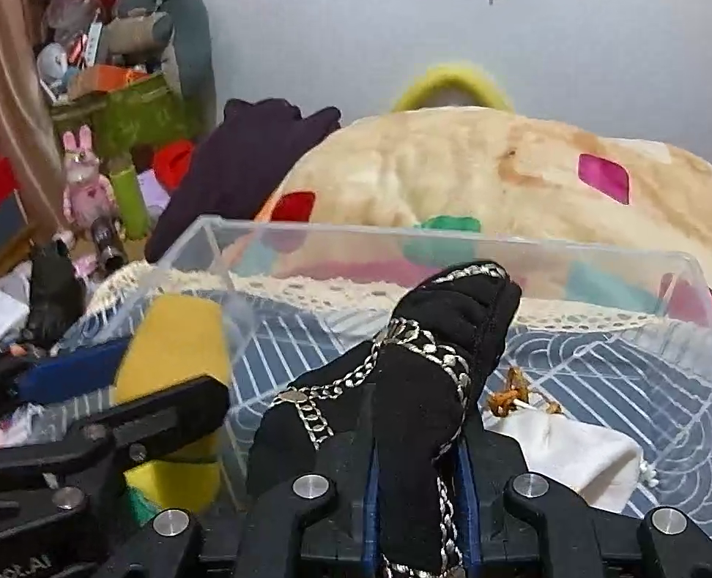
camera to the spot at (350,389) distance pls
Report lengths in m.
0.129 meters
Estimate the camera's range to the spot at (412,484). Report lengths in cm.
8.6 centimeters
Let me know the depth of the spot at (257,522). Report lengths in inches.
2.7 inches
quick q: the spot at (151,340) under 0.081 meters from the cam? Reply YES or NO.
NO
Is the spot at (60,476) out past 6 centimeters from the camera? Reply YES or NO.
YES
